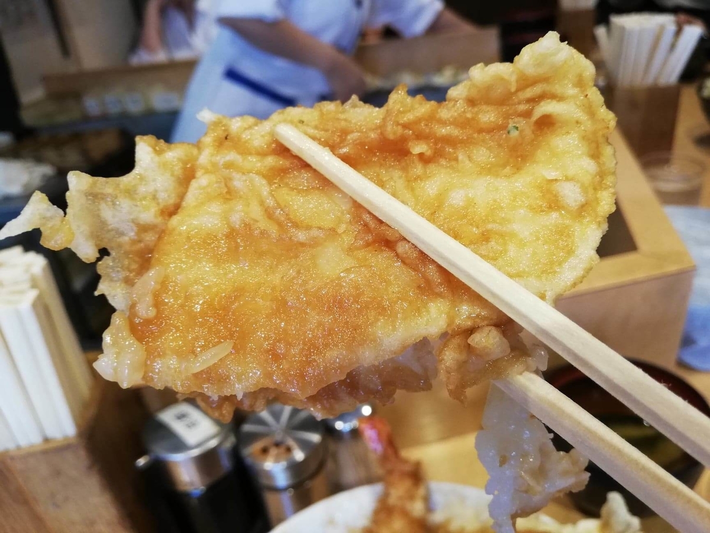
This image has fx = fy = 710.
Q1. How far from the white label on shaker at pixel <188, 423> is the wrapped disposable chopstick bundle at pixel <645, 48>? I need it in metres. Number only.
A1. 0.545

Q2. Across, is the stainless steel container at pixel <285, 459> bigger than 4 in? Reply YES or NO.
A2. NO.

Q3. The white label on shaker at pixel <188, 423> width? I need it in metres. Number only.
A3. 0.022

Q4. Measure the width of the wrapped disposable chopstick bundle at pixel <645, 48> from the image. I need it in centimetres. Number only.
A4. 9.2

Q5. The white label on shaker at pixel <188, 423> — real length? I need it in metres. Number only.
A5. 0.036

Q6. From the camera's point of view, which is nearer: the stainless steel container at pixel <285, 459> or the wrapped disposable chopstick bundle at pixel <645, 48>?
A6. stainless steel container

